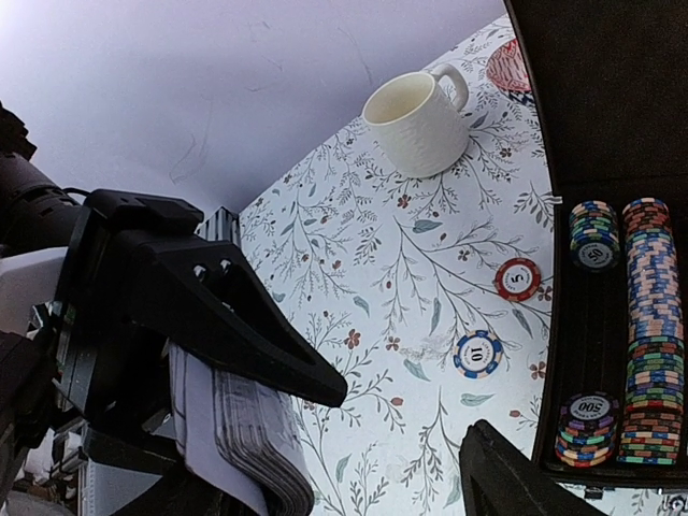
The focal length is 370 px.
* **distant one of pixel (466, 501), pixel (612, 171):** pixel (612, 171)
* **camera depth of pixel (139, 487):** 425 mm
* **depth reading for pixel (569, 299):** 231 mm
